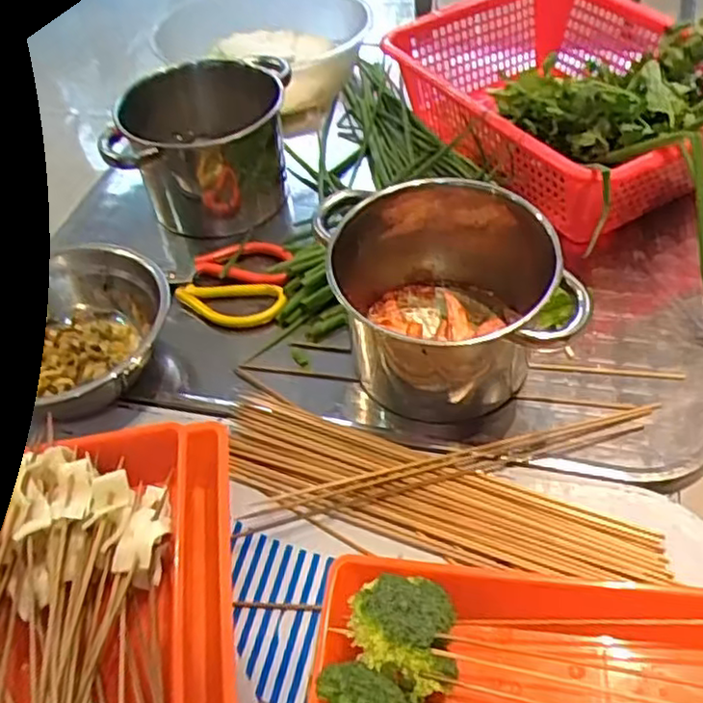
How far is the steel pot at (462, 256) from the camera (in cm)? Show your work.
Edges: (334, 296), (590, 296)
Actual span ≈ 22.2 cm
Span in the image = 590 − 334 = 256 px
Focal length ≈ 700 px
Distance from the camera = focal length × actual span ÷ span in the image = 700 × 22.2 ÷ 256 = 60.7 cm
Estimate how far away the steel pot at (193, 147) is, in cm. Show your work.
Edges: (98, 147), (283, 147)
Actual span ≈ 20.8 cm
Span in the image = 283 − 98 = 185 px
Distance from the camera = focal length × actual span ÷ span in the image = 700 × 20.8 ÷ 185 = 78.7 cm
